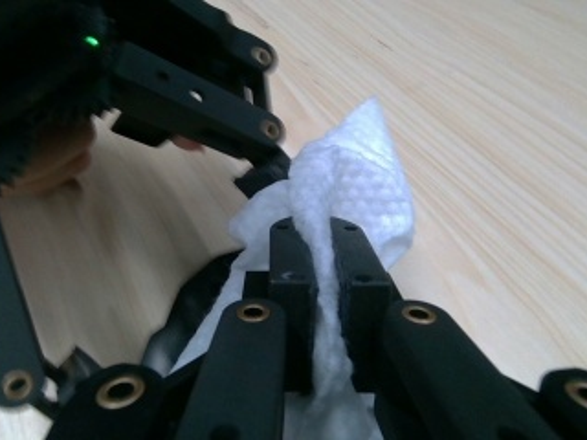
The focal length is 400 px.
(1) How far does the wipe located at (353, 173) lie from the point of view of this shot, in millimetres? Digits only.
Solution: 93
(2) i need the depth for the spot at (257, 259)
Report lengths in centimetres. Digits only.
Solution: 9.2
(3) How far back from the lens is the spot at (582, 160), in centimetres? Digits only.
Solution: 21.2
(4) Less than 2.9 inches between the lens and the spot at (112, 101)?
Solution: No.
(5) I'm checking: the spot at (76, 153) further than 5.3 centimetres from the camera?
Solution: Yes.
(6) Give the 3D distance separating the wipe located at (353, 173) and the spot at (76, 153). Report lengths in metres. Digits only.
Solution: 0.094
